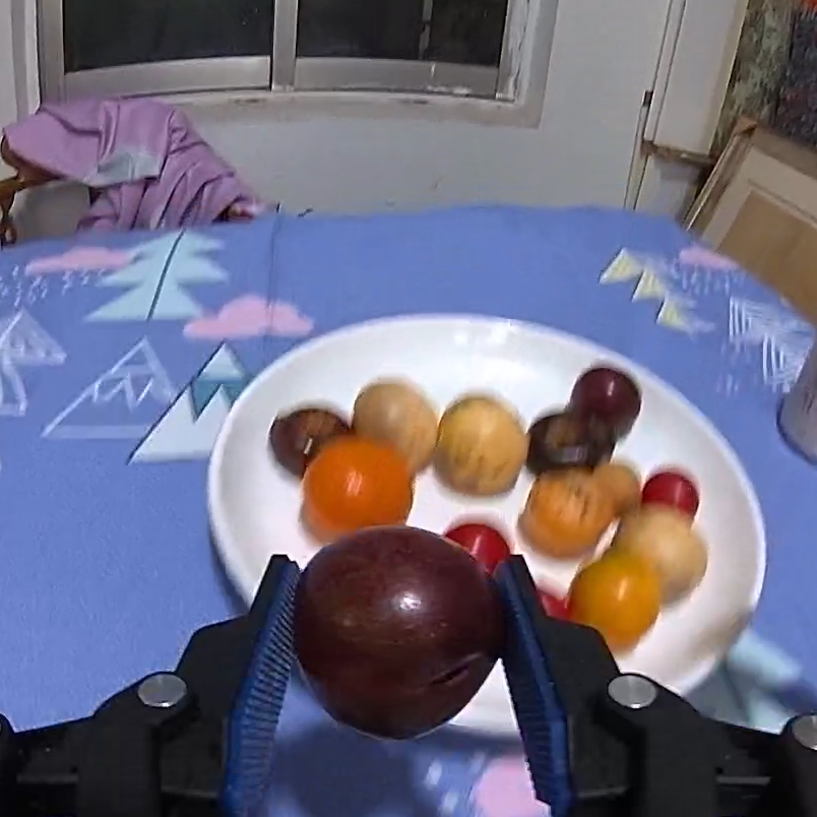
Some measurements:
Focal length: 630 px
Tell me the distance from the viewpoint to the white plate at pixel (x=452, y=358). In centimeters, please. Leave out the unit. 36.4
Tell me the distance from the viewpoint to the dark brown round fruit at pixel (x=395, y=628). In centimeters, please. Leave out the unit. 9.7
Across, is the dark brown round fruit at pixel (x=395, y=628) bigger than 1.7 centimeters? Yes.
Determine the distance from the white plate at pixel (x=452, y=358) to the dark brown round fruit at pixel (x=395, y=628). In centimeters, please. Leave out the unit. 27.9
